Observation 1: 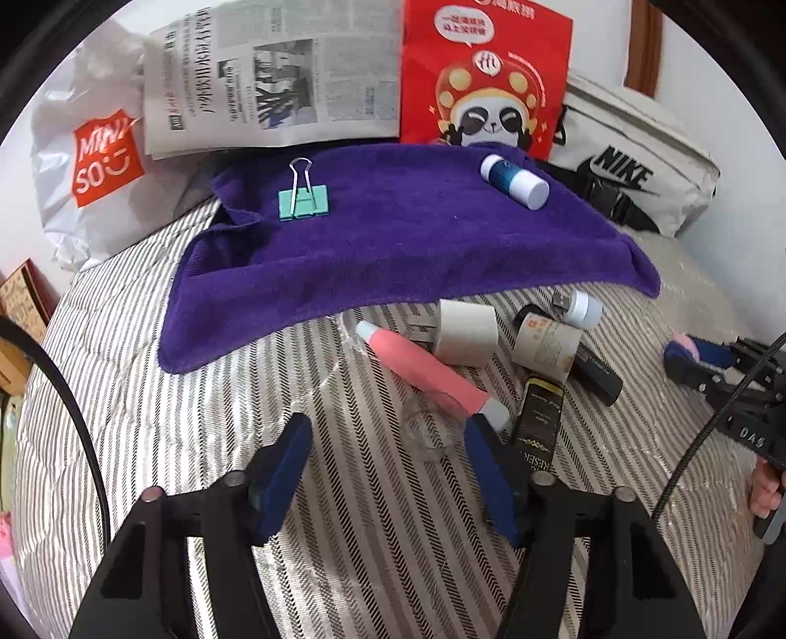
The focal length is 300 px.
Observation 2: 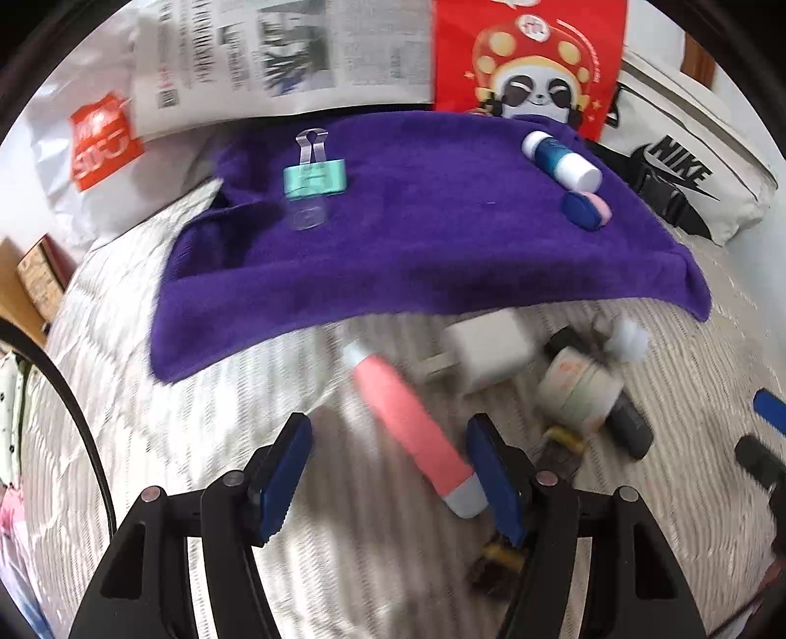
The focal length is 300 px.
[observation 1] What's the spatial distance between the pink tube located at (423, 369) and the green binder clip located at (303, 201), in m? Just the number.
0.180

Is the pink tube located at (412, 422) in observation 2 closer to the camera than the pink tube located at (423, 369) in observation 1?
Yes.

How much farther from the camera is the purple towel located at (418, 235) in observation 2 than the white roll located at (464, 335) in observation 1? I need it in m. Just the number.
0.040

